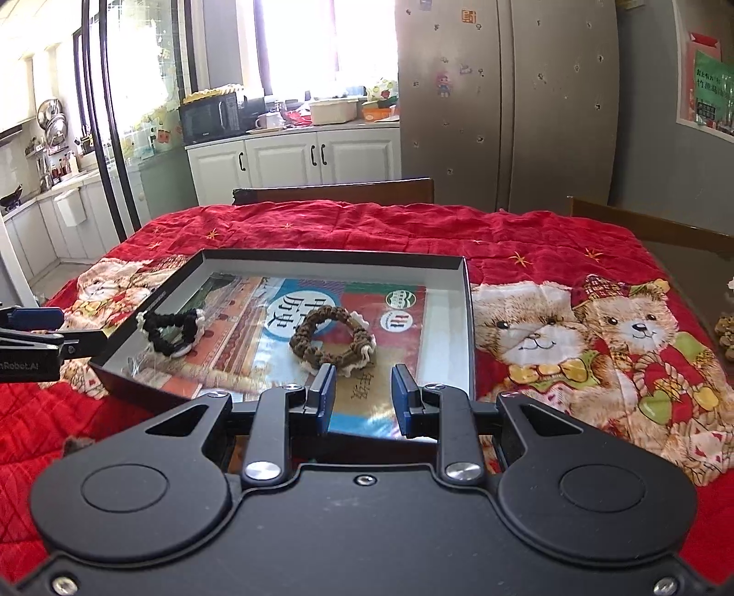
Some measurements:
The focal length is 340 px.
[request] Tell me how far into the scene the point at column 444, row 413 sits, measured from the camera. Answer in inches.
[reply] ~3.1 inches
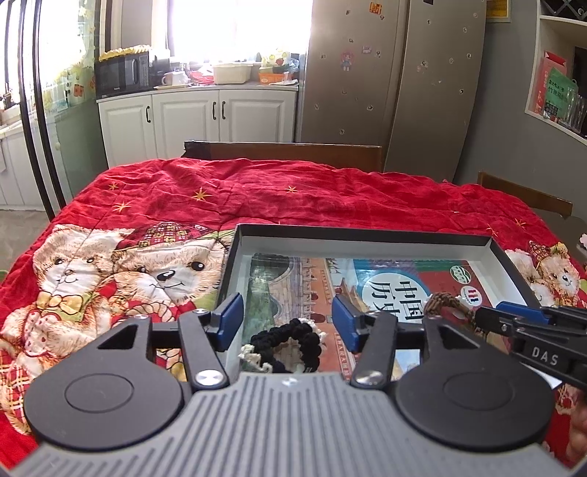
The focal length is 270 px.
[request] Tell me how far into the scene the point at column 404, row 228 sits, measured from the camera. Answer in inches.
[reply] ~14.1 inches
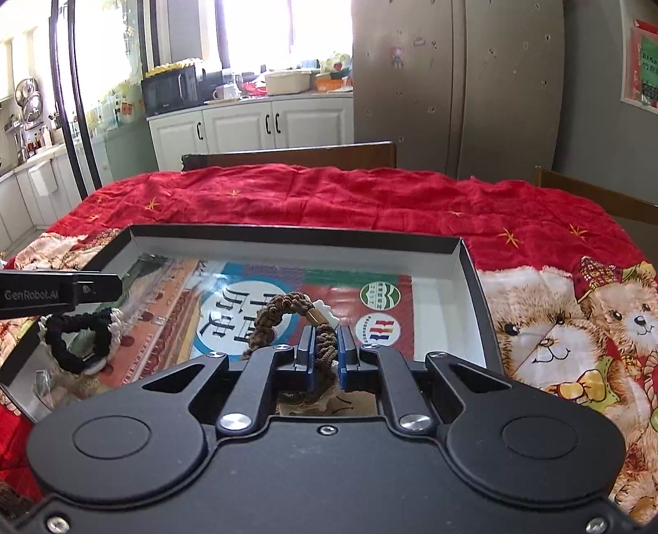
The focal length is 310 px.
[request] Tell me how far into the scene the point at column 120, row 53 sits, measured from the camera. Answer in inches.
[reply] ~53.8 inches
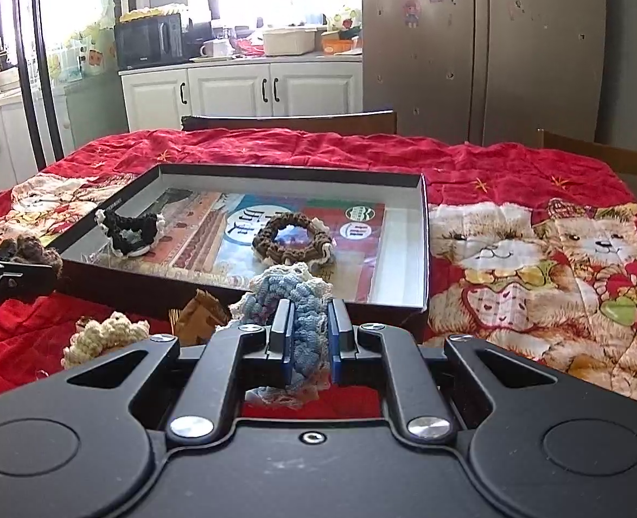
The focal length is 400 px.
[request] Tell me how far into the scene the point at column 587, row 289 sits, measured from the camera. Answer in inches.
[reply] ~11.5 inches
